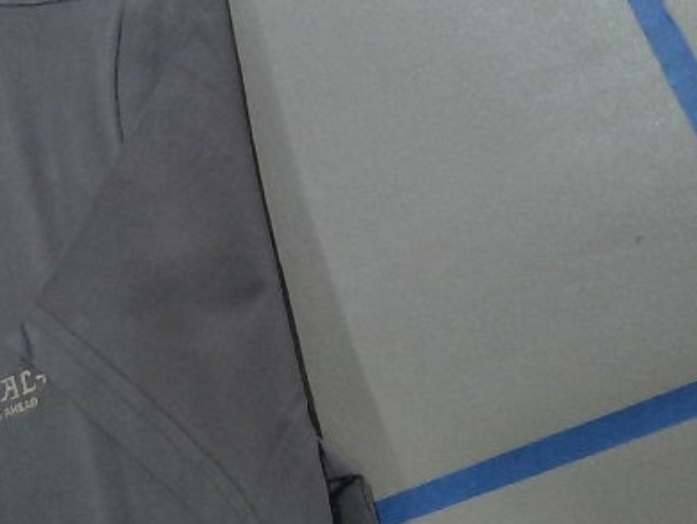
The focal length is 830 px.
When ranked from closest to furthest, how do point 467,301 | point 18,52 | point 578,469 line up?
point 578,469 < point 467,301 < point 18,52

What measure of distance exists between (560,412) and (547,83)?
110 mm

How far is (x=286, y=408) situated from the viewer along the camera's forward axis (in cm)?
28.9

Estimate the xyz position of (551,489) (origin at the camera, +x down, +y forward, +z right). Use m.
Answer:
(0.072, 0.261, 0.064)

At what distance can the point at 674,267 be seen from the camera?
25.9 cm

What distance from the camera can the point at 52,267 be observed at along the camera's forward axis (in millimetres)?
347

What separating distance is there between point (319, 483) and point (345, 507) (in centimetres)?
1.4

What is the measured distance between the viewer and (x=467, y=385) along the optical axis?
27.6cm

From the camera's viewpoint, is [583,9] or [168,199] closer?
[583,9]

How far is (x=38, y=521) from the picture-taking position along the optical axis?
1.082 ft

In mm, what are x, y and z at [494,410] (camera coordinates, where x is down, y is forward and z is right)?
(49, 272, 48)

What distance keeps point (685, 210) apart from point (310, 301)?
0.13m

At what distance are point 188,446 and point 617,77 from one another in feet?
0.66

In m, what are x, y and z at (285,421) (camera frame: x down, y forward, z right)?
(0.056, 0.287, -0.022)

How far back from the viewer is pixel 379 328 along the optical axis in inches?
11.47

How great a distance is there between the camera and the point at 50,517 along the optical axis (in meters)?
0.33

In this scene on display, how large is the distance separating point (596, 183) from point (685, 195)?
2.7 centimetres

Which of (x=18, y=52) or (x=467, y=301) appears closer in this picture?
(x=467, y=301)

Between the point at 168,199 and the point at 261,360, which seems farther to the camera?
the point at 168,199

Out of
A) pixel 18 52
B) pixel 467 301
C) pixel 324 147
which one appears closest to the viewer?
pixel 467 301

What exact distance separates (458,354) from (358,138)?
8.8cm

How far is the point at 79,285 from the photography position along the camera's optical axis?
340 millimetres

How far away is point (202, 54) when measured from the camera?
1.092ft
